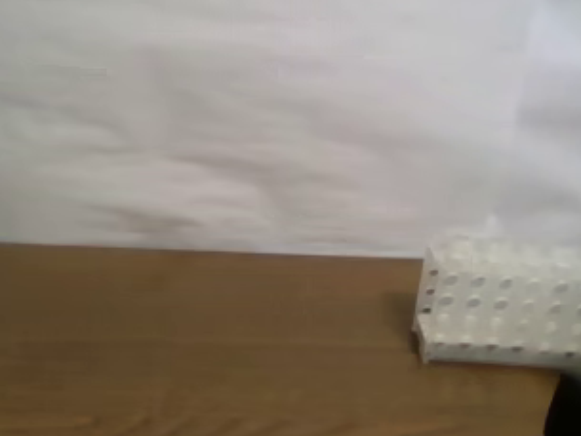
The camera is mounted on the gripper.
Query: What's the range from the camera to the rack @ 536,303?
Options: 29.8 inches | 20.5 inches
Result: 20.5 inches
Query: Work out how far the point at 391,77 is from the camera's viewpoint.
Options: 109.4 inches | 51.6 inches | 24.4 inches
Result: 24.4 inches
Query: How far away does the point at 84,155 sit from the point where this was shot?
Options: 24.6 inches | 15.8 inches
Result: 24.6 inches
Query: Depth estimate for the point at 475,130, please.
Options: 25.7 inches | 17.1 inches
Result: 25.7 inches
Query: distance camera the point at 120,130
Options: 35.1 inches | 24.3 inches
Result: 24.3 inches
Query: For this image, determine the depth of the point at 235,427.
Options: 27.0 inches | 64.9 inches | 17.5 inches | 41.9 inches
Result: 17.5 inches
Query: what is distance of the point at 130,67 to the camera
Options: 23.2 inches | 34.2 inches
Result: 23.2 inches
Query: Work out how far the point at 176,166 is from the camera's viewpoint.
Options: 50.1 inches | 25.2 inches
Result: 25.2 inches
